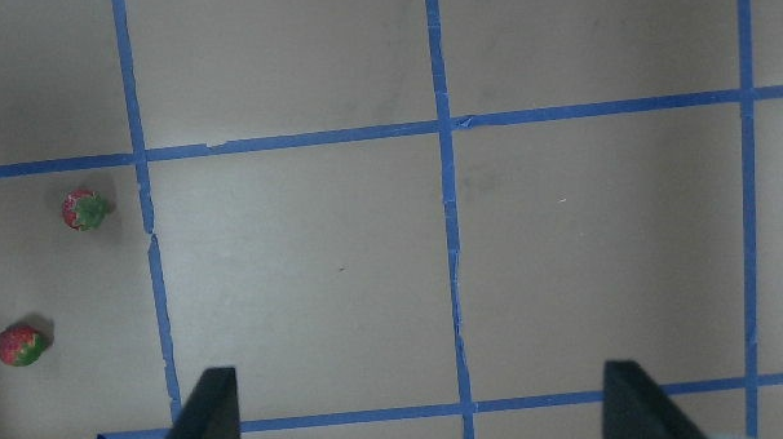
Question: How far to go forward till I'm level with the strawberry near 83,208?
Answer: About 297mm along the axis.

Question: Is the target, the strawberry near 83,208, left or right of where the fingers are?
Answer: left

